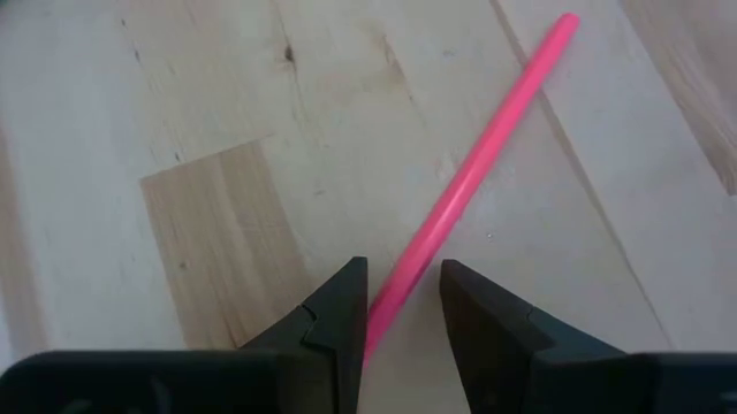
Query: Tell me how far into the scene the pink pencil at x=471, y=183 sits, measured from the camera. Use mm.
Result: roughly 105 millimetres
Query: distance from camera to the spot at pixel x=134, y=85? Use mm.
Result: roughly 102 millimetres
Query: What's the depth to the spot at pixel x=19, y=90? Use mm.
Result: roughly 99 millimetres
Query: how far the pink pencil at x=471, y=183 from the spot at pixel x=578, y=196
Use mm.
Result: roughly 33 millimetres
